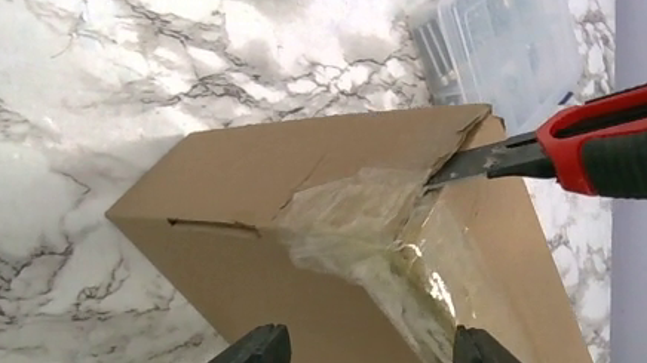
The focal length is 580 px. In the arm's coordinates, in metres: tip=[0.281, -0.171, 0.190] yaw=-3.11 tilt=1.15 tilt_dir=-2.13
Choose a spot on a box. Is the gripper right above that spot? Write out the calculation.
Box: pixel (304, 225)
Going straight down, the gripper lands at: (72, 305)
Gap right in the image ≈ -0.003 m
Gap up in the image ≈ 0.029 m
Image right, in the arm's axes = (cos(yaw), sin(yaw)) = (cos(-3.11), sin(-3.11)) = (-1.000, -0.032)
Image up, in the arm's axes = (-sin(yaw), cos(yaw)) = (0.032, -1.000)
Move = gap right × image right + gap up × image up = -0.003 × (-1.000, -0.032) + 0.029 × (0.032, -1.000) = (0.004, -0.029) m
Target = tip + move = (0.281, -0.171) + (0.004, -0.029) = (0.285, -0.200) m
Distance to move = √(0.004² + (-0.029)²) = 0.029 m
Lined up (within 0.02 m)? 0.029 ≥ 0.02, so no
